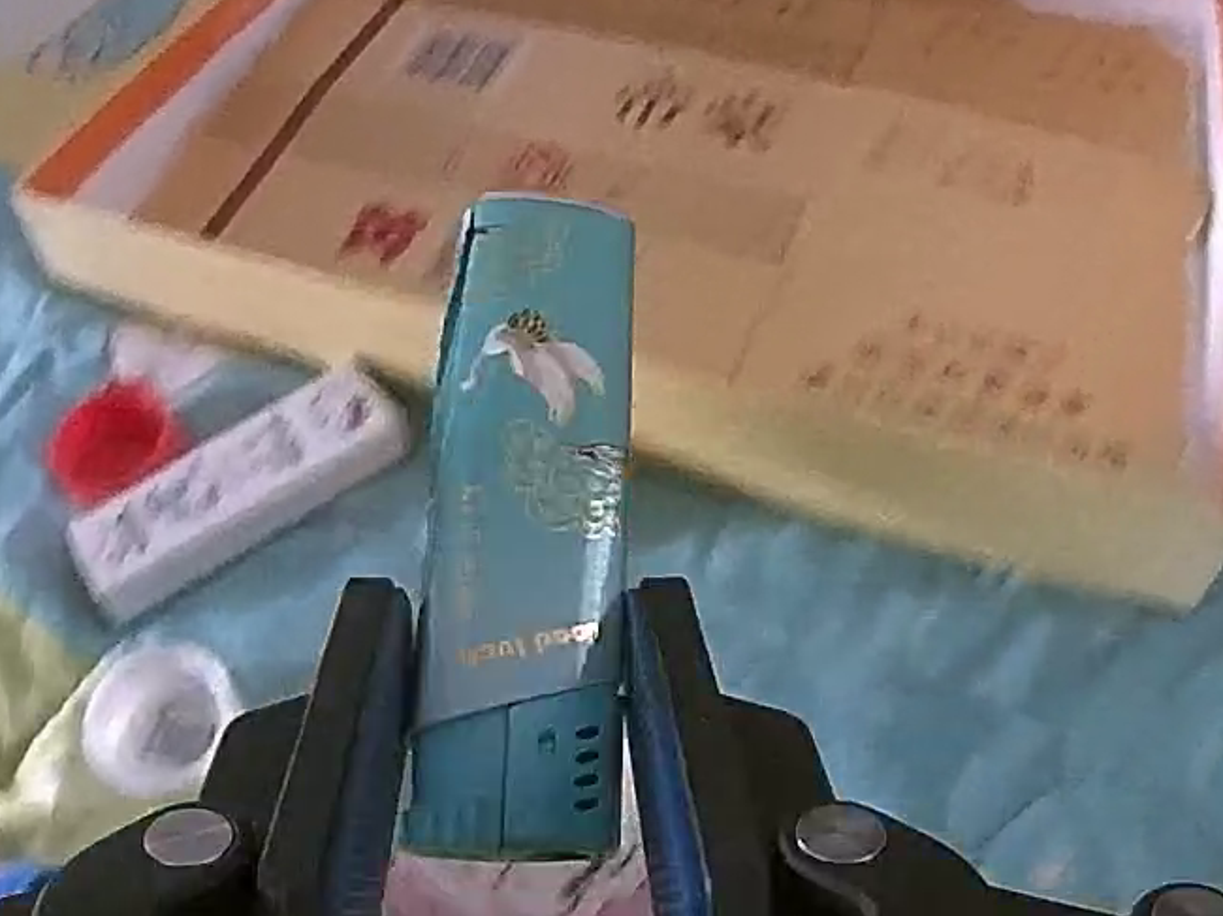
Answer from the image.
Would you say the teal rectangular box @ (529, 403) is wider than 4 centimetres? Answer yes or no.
No.
